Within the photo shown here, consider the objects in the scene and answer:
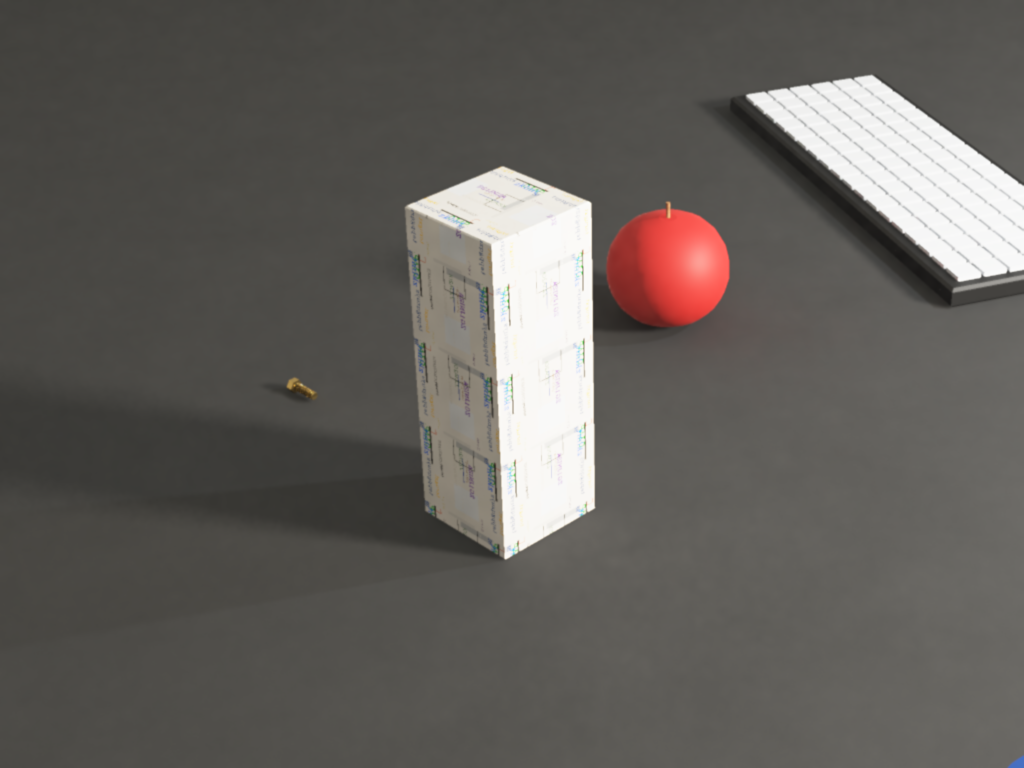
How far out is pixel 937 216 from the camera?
1.29 meters

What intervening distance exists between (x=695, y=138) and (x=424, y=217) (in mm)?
579

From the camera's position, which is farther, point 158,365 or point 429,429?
point 158,365

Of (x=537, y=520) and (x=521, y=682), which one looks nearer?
(x=521, y=682)

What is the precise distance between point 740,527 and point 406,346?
28.4 cm

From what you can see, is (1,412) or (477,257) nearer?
(477,257)

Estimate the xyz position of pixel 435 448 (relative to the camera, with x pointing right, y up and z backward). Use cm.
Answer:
(-4.1, -3.5, -100.1)

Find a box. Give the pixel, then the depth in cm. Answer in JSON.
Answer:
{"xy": [503, 356], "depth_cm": 93.2}

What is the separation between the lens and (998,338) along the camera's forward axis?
1.18 meters

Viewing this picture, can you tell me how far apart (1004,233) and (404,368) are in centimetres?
42.3

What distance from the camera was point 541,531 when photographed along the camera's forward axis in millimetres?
1004

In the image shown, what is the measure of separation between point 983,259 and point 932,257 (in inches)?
1.30

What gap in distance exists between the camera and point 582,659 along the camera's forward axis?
91.8 cm

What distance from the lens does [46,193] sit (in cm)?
141.6

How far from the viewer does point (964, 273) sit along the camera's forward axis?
121.9cm

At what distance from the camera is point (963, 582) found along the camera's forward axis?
962 millimetres

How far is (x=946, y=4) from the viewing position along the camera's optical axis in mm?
1712

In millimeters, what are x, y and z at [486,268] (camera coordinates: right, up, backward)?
(-12, 56, -907)
